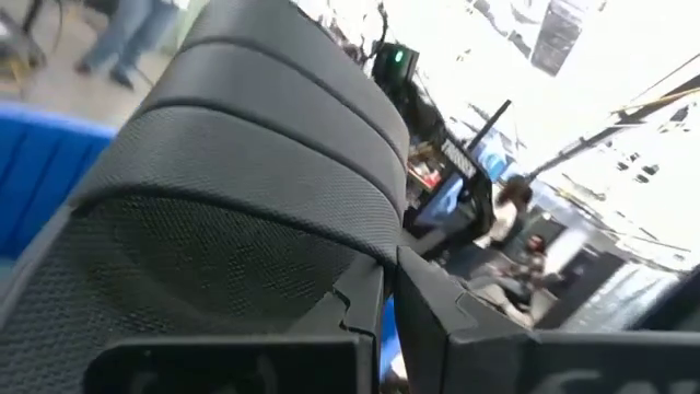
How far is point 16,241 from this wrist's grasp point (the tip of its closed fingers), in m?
0.541

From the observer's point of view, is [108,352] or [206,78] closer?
[108,352]

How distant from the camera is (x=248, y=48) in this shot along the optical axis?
0.340 feet

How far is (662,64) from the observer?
97.96 inches

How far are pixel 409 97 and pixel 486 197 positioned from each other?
0.245 metres

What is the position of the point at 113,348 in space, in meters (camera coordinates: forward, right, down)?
(0.035, -0.024, 0.015)

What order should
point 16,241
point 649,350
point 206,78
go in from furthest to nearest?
point 16,241
point 206,78
point 649,350

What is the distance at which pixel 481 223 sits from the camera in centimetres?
67.3

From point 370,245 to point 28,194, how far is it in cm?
49.5

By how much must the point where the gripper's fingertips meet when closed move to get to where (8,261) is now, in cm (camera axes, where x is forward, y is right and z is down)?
(33.1, -44.4, 5.6)

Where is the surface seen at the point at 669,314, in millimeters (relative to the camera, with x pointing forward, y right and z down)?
(541, 489, 176)

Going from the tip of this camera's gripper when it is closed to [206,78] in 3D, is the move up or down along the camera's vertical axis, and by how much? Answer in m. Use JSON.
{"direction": "up", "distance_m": 0.052}

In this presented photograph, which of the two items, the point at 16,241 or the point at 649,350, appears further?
the point at 16,241

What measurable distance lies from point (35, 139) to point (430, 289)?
480mm

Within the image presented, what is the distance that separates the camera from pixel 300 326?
6.0cm

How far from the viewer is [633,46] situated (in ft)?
8.396

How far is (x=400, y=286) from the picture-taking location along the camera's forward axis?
86 mm

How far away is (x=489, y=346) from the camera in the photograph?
4.4 centimetres

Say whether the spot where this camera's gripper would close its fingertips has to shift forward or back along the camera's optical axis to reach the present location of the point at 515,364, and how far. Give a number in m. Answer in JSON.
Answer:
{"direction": "back", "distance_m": 0.072}

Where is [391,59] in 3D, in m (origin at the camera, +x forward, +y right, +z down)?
(0.537, 0.057, -0.215)

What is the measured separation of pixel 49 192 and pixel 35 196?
0.046ft

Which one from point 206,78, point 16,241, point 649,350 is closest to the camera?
point 649,350

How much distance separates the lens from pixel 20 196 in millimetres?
406

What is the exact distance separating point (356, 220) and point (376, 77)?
48.7 cm

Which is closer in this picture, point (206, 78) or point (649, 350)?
point (649, 350)

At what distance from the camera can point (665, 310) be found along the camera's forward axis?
0.544 metres

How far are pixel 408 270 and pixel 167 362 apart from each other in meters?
0.060
